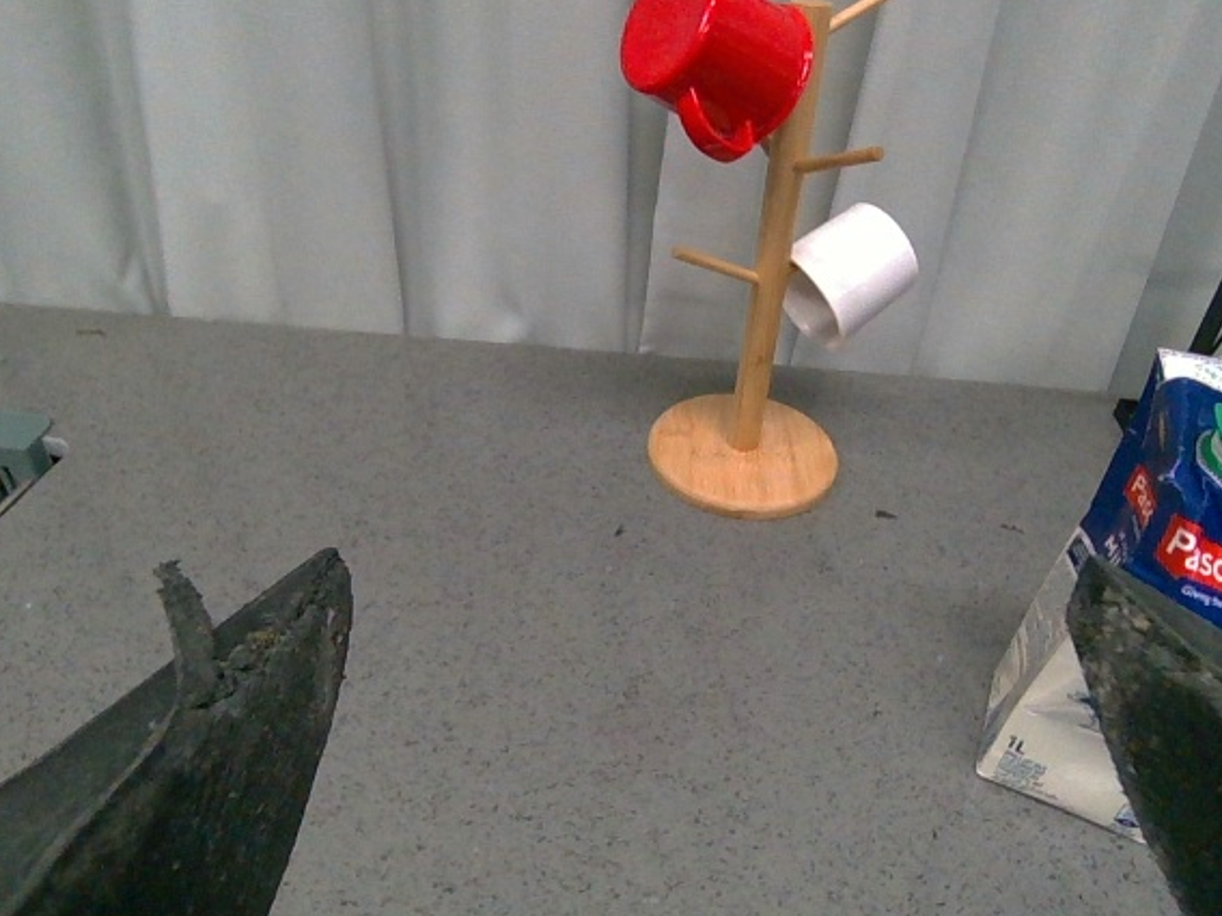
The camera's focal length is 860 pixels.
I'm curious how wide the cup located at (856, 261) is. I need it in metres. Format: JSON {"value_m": 0.061}
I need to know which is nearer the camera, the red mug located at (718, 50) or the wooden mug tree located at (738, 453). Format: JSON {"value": "red mug"}
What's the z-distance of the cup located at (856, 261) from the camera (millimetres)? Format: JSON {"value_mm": 511}
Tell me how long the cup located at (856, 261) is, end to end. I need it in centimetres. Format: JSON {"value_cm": 9.0}
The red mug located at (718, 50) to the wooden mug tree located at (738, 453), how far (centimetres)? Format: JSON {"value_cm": 27.2}
